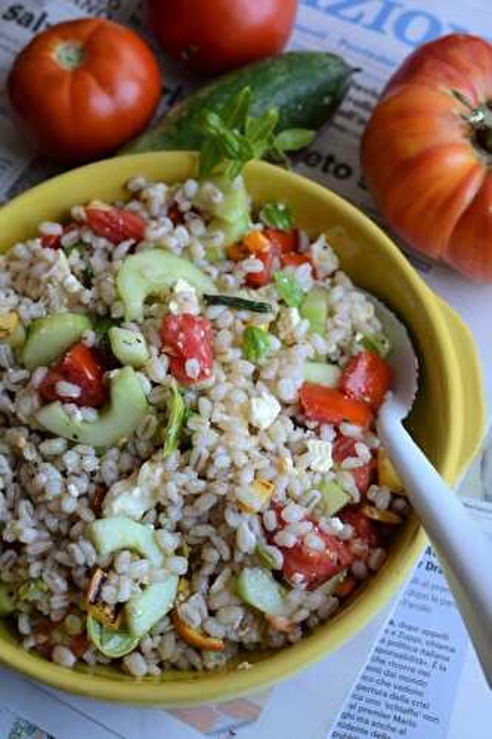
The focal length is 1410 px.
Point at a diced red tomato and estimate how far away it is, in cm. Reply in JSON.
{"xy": [312, 559], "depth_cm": 51.9}
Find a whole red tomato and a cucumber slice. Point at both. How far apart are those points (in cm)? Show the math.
Whole red tomato: pixel (83, 89), depth ≈ 63.9 cm
Cucumber slice: pixel (108, 417), depth ≈ 52.7 cm
Gap across the image ≈ 14.6 cm
Depth gap = 63.9 − 52.7 = 11.2 cm
Distance = √(gap across the image² + depth gap²) = √(14.6² + 11.2²) = 18.4 cm
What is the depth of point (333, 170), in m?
0.673
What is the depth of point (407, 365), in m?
0.565
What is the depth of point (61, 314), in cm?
54.8
